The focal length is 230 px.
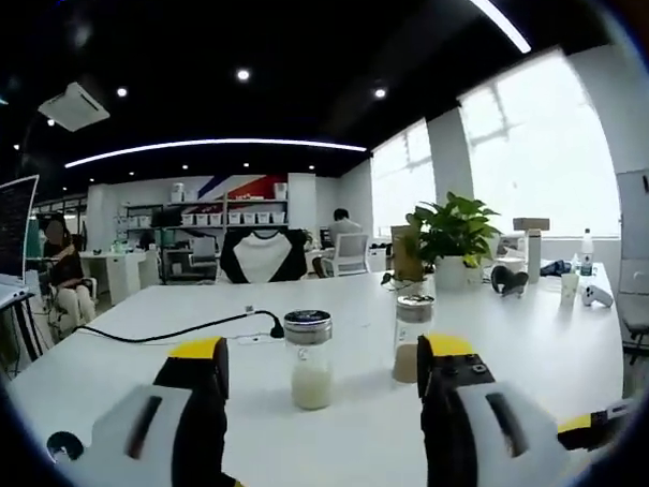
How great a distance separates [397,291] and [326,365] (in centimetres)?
63.6

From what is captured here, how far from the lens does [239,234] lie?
1186 millimetres

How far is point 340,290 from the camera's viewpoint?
866 mm

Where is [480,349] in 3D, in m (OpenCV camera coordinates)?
(0.287, 0.196, 0.310)

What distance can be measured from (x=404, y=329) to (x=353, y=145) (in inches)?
163.25

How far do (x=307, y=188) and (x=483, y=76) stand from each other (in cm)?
429.1

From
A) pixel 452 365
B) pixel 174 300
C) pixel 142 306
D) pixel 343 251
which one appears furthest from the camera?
pixel 343 251

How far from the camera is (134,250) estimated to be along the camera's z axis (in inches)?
111.85

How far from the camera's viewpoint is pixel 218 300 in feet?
2.28

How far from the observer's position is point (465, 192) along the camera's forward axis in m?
2.19

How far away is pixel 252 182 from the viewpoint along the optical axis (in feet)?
16.03

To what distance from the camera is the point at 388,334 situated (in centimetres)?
44.3

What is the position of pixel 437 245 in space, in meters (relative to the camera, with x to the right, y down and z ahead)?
(0.421, 0.007, 0.772)

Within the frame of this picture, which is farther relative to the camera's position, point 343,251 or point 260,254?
point 343,251

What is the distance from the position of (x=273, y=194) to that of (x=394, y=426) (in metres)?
5.11

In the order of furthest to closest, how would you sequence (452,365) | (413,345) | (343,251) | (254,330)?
(343,251)
(254,330)
(413,345)
(452,365)

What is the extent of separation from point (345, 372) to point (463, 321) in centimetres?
33.7

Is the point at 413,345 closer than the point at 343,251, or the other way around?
the point at 413,345

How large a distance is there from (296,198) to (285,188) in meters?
0.35

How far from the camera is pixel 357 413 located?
21.3cm

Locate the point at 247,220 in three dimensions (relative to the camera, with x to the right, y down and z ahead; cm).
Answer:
(-167.9, -49.8, 469.7)

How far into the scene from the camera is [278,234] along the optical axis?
3.882ft

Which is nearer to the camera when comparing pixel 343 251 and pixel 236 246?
pixel 236 246
